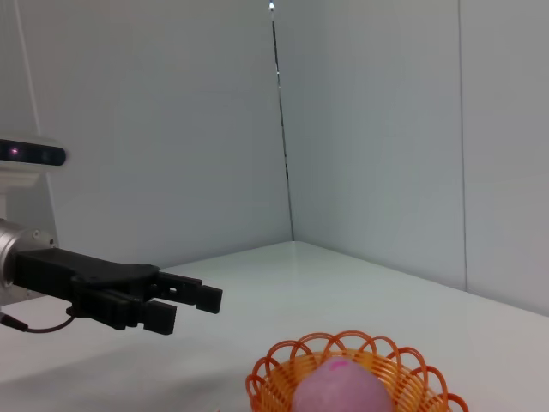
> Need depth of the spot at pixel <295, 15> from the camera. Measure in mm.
825 mm
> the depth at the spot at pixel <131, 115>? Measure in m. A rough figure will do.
0.80 m
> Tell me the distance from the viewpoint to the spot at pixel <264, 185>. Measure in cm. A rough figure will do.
92 cm
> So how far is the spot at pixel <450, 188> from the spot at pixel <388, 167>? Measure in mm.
107 mm
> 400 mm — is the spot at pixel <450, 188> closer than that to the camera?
no
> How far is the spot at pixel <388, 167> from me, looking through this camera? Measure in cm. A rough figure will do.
70 cm
